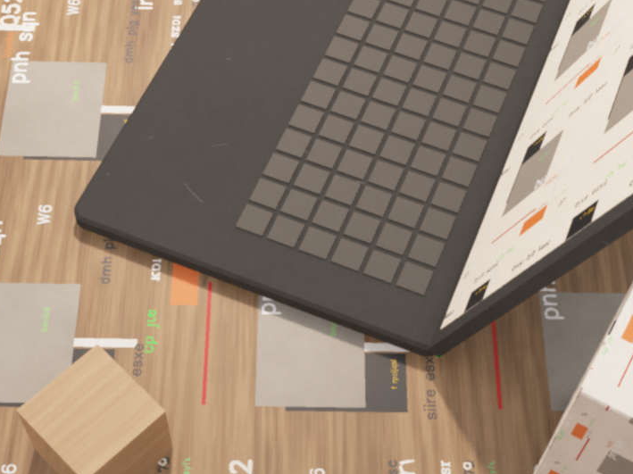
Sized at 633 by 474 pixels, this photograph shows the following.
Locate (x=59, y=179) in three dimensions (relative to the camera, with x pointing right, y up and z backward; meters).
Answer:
(-0.148, 0.033, -0.697)

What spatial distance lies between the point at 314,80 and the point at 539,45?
14.2cm

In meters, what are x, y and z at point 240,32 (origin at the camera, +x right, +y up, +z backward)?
(-0.047, 0.126, -0.743)

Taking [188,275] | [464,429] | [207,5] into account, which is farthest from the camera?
[207,5]

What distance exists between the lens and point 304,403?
0.63 meters

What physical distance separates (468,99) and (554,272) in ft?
0.70

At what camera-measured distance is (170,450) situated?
614 mm

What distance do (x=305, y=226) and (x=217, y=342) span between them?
8.2 cm

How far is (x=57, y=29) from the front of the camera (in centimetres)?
75.5

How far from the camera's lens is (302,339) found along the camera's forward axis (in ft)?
2.13

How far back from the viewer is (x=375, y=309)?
0.65 meters

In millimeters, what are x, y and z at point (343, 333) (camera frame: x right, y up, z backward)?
(14, -52, -652)

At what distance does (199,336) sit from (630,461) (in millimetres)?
260

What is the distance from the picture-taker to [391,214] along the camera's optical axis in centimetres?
67.7

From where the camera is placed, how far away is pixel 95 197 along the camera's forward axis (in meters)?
0.68

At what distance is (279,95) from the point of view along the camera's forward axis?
719 millimetres

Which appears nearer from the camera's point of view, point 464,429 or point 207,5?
point 464,429

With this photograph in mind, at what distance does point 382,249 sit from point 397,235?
0.01 meters

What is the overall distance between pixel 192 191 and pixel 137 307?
7.4cm

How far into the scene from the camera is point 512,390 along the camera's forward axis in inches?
25.10

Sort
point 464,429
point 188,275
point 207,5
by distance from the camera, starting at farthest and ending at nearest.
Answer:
point 207,5 → point 188,275 → point 464,429

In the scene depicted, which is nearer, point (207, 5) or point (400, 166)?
point (400, 166)

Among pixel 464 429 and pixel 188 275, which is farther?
pixel 188 275
